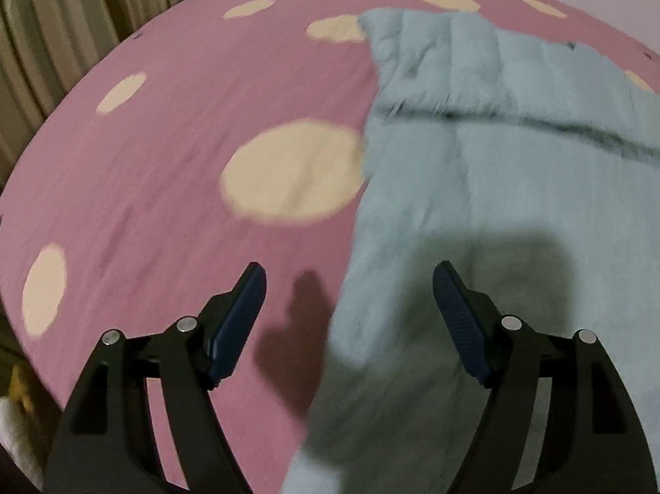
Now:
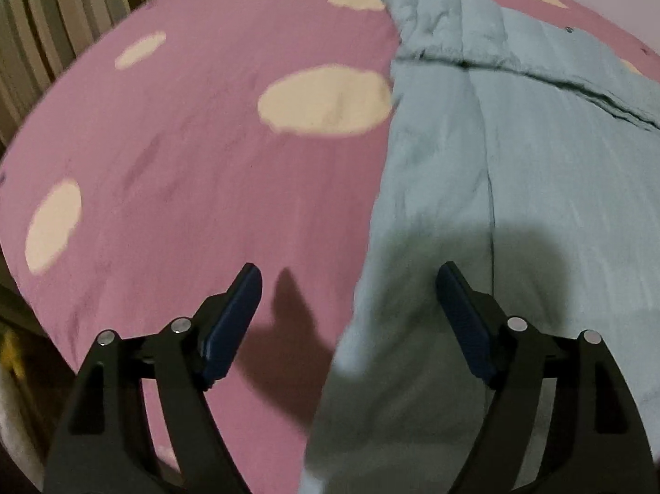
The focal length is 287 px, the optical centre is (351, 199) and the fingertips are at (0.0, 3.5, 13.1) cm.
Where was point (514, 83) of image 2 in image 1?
[509, 135]
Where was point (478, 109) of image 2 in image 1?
[463, 179]
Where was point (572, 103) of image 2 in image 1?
[576, 153]
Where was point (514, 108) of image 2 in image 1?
[507, 176]
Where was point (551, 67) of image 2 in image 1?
[553, 109]
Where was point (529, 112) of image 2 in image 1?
[524, 178]
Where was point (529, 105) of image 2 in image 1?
[524, 165]
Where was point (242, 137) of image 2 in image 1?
[207, 216]
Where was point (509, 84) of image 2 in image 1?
[502, 137]
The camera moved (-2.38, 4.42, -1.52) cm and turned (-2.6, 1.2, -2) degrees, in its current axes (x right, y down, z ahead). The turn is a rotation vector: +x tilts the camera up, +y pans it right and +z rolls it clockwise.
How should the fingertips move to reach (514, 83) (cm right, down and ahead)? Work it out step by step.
Match in image 1: (509, 135)
Lens distortion: too large to triangulate
Depth ~ 18.4 cm
Right of the camera ~ 12.8 cm
Down from the camera ~ -9.1 cm
Offset = (right, down, depth) - fingertips = (12.8, -9.1, 18.4) - (0.0, 3.5, 13.1) = (12.8, -12.6, 5.3) cm
Would the fingertips close on that exact spot? no
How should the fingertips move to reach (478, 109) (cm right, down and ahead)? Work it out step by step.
Match in image 1: (463, 179)
Lens distortion: too large to triangulate
Depth ~ 16.2 cm
Right of the camera ~ 8.0 cm
Down from the camera ~ -5.7 cm
Offset = (right, down, depth) - fingertips = (8.0, -5.7, 16.2) - (0.0, 3.5, 13.1) = (8.0, -9.2, 3.1) cm
Would the fingertips close on that exact spot? no
